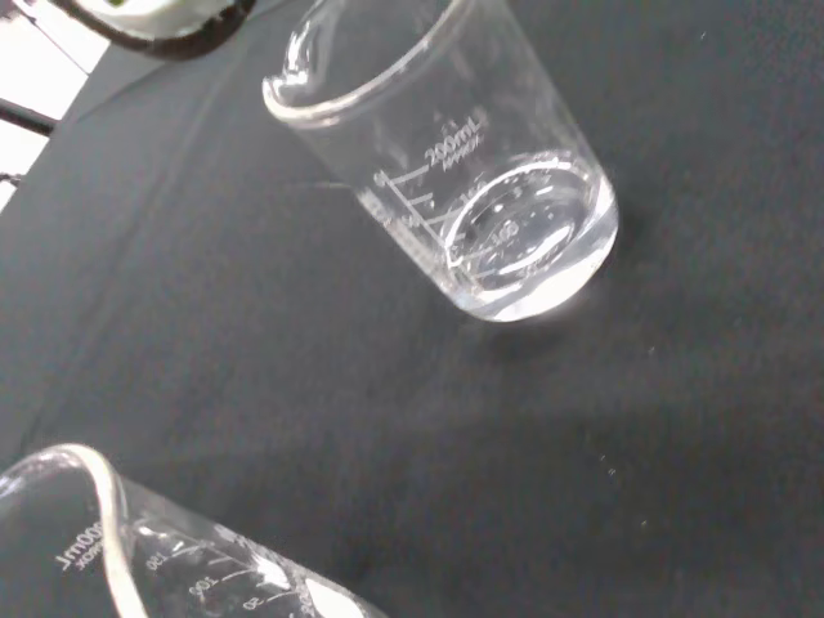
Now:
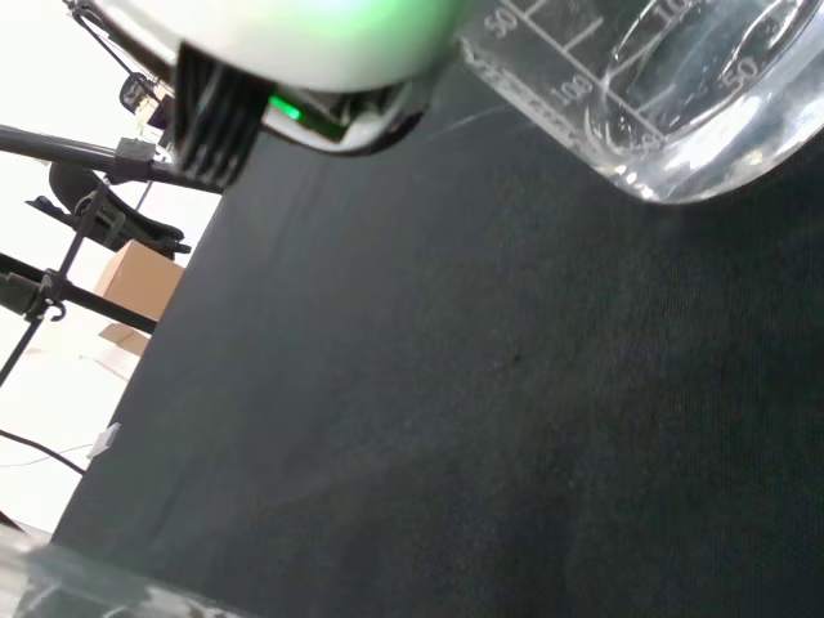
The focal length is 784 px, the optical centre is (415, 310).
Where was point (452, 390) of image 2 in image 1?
[319, 403]
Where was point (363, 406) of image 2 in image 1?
[239, 399]
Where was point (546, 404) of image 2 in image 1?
[389, 427]
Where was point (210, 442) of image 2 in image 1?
[63, 400]
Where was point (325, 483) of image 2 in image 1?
[204, 453]
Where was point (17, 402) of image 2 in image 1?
out of view
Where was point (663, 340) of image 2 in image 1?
[464, 402]
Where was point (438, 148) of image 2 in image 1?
[305, 201]
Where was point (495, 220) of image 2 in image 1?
[355, 284]
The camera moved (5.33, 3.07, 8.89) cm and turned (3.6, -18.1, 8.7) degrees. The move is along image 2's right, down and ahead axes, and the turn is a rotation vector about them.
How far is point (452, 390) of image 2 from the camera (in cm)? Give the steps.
Same point in image 1: (319, 403)
Lens distortion: small
Without the rotation = (319, 403) rotated by (-3.6, 18.1, -8.7) degrees = (588, 450)
Parallax in x = 588 - 452 = 136 px
Pixels from centre = 588 - 415 = 173 px
Depth = (focal length * move right - pixels from centre * move ahead) / parallax = (784 * 5.33 - 173 * 8.89) / 136 = (4178.72 - 1537.97) / 136 = 2640.75 / 136 = 19.4 cm
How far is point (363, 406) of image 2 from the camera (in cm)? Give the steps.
Same point in image 1: (239, 399)
Lens distortion: small
Without the rotation = (239, 399) rotated by (-3.6, 18.1, -8.7) degrees = (508, 454)
Parallax in x = 508 - 363 = 145 px
Pixels from centre = 508 - 415 = 93 px
Depth = (focal length * move right - pixels from centre * move ahead) / parallax = (784 * 5.33 - 93 * 8.89) / 145 = (4178.72 - 826.77) / 145 = 3351.95 / 145 = 23.1 cm
